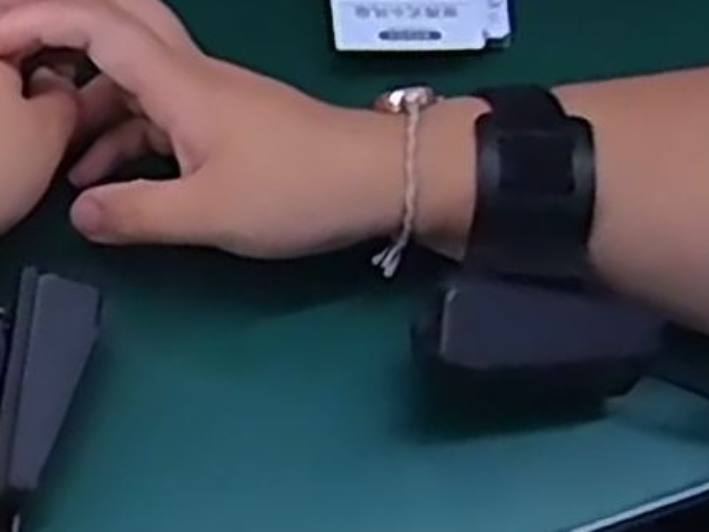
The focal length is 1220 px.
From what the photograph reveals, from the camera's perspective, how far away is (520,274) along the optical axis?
0.38m

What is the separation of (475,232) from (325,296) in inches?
2.35

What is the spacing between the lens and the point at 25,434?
35.8 centimetres

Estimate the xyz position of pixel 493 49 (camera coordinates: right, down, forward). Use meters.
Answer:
(0.052, -0.083, 0.473)

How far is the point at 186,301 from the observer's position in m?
0.41

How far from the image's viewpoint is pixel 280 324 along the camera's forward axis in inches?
16.27

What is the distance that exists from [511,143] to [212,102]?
0.09 meters

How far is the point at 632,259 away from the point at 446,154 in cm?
6.5

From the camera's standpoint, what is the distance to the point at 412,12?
1.527ft

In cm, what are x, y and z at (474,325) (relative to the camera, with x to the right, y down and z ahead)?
(3.4, 1.7, 36.8)

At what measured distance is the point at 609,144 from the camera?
38.2 centimetres

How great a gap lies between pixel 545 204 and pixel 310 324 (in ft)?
0.29

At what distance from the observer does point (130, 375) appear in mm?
405

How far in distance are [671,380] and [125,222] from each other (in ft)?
0.59

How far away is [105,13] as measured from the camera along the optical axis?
1.213ft

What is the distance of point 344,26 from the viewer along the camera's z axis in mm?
462

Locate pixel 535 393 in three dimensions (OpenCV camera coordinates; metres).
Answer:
(0.053, 0.038, 0.384)
